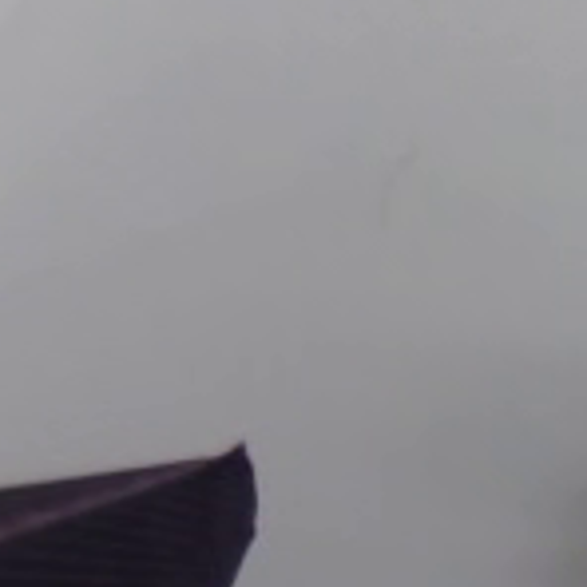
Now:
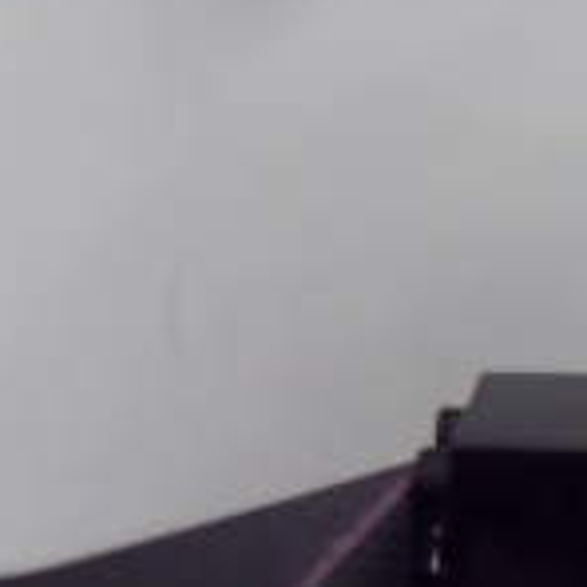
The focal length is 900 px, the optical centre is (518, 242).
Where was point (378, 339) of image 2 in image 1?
[576, 267]
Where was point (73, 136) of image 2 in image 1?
[322, 8]
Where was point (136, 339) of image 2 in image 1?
[336, 210]
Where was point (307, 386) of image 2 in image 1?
[494, 295]
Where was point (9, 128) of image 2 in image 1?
out of view
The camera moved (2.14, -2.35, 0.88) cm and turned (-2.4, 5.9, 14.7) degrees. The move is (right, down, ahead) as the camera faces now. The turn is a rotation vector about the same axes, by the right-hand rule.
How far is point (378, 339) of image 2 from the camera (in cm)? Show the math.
Match in image 1: (576, 267)
Lens distortion: small
Without the rotation = (576, 267) rotated by (2.4, -5.9, -14.7) degrees = (484, 226)
Parallax in y = 226 - 339 = -113 px
Pixels from centre = 226 - 242 = -16 px
Depth = (focal length * move down - pixels from centre * move ahead) / parallax = (900 * (-2.35) - (-16) * 0.88) / (-113) = (-2115 - (-14.08)) / (-113) = -2100.92 / (-113) = 18.6 cm
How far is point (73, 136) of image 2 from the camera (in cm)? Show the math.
Match in image 1: (322, 8)
Lens distortion: too large to triangulate
Depth: about 18.8 cm
